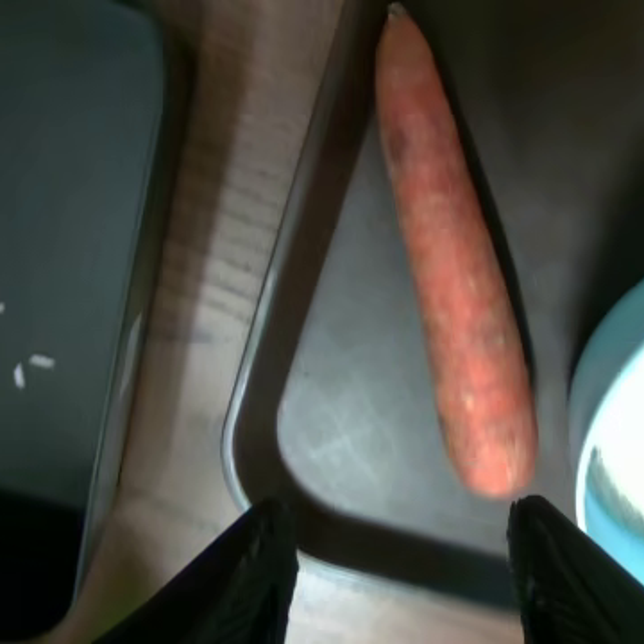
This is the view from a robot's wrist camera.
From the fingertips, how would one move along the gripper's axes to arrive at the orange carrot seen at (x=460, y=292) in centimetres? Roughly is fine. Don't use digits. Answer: right: two centimetres, up: one centimetre, forward: seven centimetres
